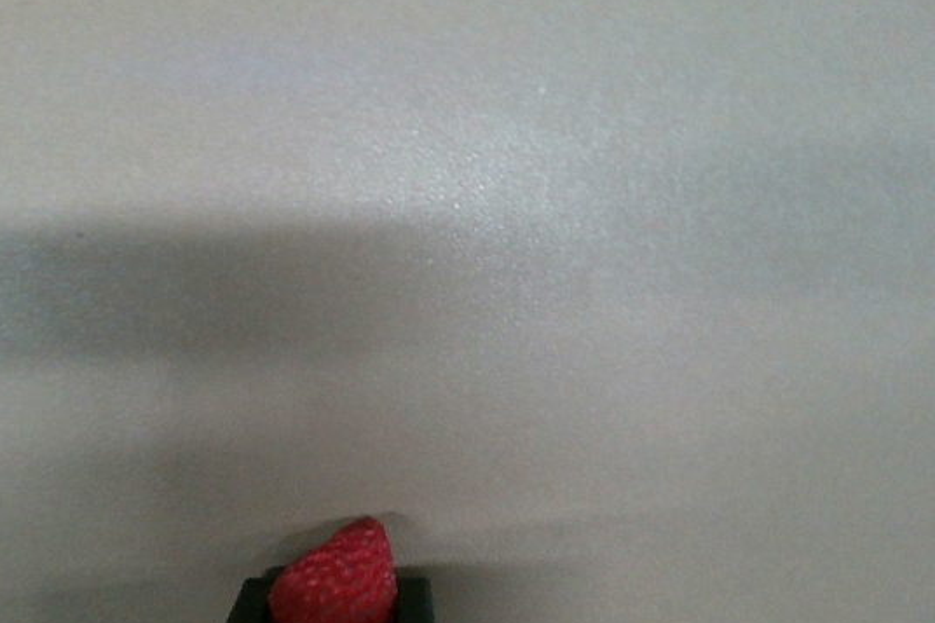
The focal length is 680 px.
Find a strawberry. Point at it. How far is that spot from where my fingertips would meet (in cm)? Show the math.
Where the fingertips would meet: at (336, 616), depth: about 16.4 cm
Strawberry: at (332, 602), depth: about 13.5 cm
Ahead = object depth - fingertip depth = 13.5 - 16.4 = -2.9 cm
Right of the fingertips: about 0.1 cm
Down from the fingertips: about -1.3 cm
Distance = sqrt(ahead^2 + right^2 + down^2) = sqrt((-2.9)^2 + 0.1^2 + (-1.3)^2) = 3.2 cm
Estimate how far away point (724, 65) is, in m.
0.140
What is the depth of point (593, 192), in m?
0.143
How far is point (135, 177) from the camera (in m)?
0.139
